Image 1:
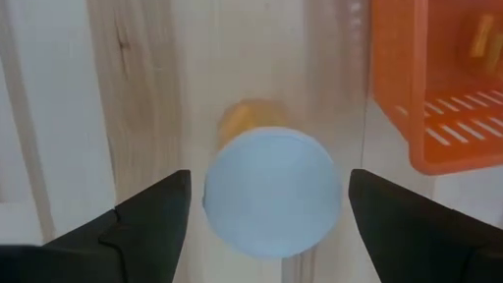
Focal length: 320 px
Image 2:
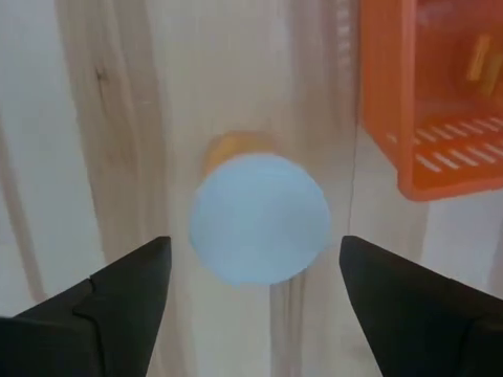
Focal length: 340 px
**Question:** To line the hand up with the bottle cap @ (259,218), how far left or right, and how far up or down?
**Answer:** 0.000 meters to the right, 0.011 meters up.

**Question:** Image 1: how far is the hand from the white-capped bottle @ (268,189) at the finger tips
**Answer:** 0.011 meters.

